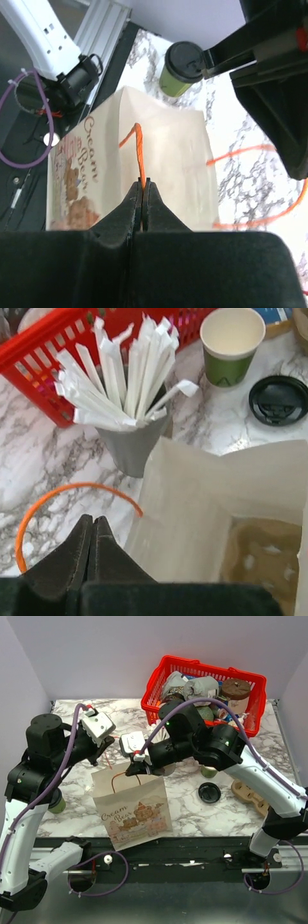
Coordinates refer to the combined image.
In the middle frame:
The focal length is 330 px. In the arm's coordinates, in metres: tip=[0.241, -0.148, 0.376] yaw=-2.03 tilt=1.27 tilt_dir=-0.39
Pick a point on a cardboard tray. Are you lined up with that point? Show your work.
Cardboard tray: pixel (260, 557)
Spot straight below the gripper: (161, 585)
Gap right in the image: about 0.132 m
Gap up in the image: about 0.027 m
Image right, in the arm's axes = (cos(yaw), sin(yaw)) = (cos(-2.03), sin(-2.03)) = (-0.443, -0.896)
Image up, in the arm's axes = (-sin(yaw), cos(yaw)) = (0.896, -0.443)
Move = gap right * image right + gap up * image up = 0.132 * (-0.443, -0.896) + 0.027 * (0.896, -0.443) = (-0.034, -0.130) m
New position = tip + move = (0.241, -0.148) + (-0.034, -0.130) = (0.207, -0.278) m
Length of the move = sqrt((-0.034)^2 + (-0.130)^2) = 0.134 m
Lined up (within 0.02 m)? 0.134 >= 0.02, so no
